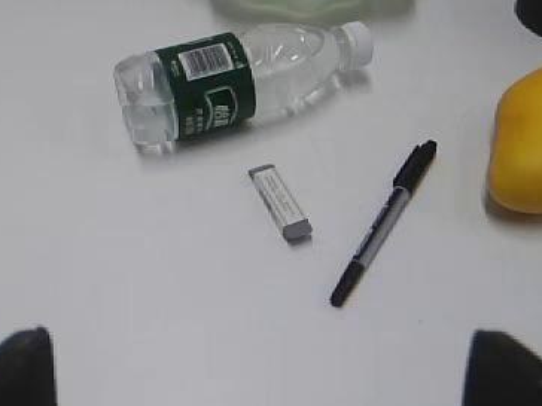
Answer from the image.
How far off is the pen @ (x=383, y=222) from the hand's fingertips?
A) 6.7 inches B) 12.6 inches

B

